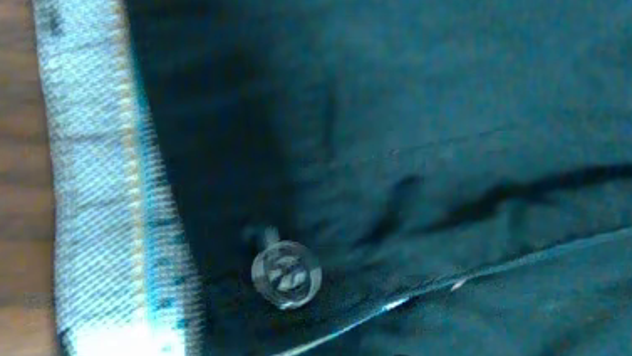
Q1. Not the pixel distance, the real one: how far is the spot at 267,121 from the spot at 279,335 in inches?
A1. 2.1in

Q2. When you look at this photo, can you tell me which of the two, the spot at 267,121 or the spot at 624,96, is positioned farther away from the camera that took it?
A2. the spot at 624,96

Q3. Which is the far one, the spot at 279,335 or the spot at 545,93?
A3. the spot at 545,93

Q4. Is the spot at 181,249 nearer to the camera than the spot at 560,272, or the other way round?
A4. the spot at 181,249

